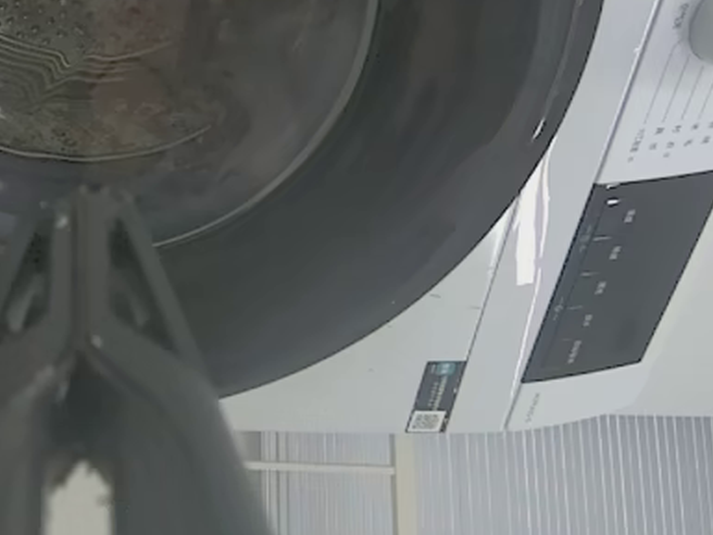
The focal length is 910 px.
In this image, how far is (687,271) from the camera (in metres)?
0.637

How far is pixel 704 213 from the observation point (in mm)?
607

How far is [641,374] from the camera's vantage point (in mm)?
692

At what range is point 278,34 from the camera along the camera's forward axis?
47.0cm

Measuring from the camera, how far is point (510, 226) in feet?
1.836

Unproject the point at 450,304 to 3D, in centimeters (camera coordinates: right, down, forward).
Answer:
(5.3, 2.1, 58.7)

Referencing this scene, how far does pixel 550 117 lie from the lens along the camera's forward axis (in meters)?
0.459

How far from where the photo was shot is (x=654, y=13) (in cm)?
49.5

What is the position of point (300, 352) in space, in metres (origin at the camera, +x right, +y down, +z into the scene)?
(-0.032, 0.047, 0.524)

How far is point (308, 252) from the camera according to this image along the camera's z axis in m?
0.503

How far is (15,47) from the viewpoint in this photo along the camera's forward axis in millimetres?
474

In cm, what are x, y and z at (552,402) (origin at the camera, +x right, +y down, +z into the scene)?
(12.4, 8.8, 67.7)
